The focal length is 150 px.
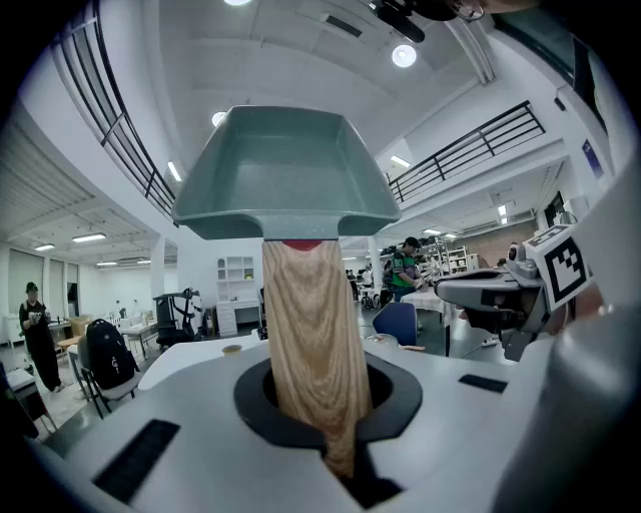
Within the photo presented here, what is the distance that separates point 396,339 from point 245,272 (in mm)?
3751

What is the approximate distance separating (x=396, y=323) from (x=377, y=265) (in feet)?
11.824

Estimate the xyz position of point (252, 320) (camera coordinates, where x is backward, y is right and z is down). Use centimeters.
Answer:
(-376.6, -183.2, 172.4)

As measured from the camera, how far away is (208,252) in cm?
339.4

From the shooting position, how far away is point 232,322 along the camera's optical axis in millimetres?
3045

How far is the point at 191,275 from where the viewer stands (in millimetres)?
3091

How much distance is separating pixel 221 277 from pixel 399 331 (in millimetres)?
3905

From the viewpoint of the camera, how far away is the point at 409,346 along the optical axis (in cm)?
90.7

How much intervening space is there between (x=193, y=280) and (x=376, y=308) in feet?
16.310

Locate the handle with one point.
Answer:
(310,341)

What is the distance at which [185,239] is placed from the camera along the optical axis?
3135 millimetres

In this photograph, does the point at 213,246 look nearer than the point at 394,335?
No

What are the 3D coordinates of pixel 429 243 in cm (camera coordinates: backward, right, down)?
(-318.4, 264.9, -32.6)

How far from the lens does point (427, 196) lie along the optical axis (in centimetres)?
292.3

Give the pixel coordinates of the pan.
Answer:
[284,176]

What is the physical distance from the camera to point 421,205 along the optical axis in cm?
319.7

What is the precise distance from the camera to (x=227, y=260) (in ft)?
11.626
